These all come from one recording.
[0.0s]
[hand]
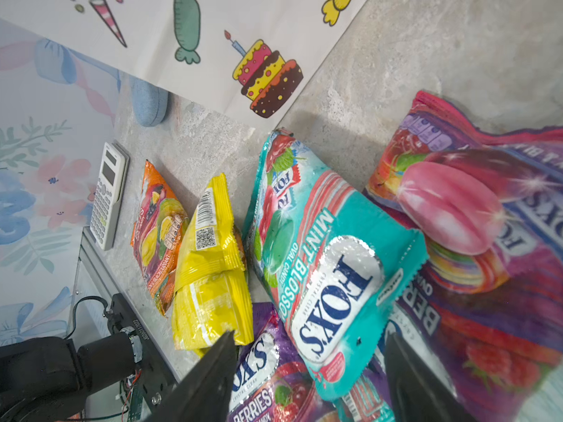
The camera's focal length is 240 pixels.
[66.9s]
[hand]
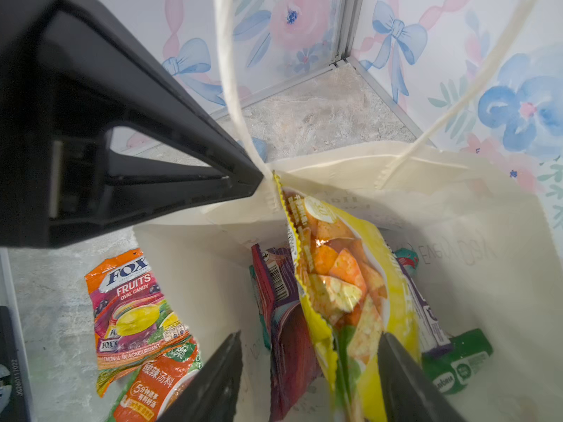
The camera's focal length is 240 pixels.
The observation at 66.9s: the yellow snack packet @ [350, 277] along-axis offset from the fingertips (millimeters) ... 31
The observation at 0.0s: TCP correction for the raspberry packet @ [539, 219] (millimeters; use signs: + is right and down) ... (79, -48)
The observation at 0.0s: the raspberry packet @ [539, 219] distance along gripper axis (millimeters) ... 12
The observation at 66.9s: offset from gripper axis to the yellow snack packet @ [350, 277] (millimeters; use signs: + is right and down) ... (17, -6)
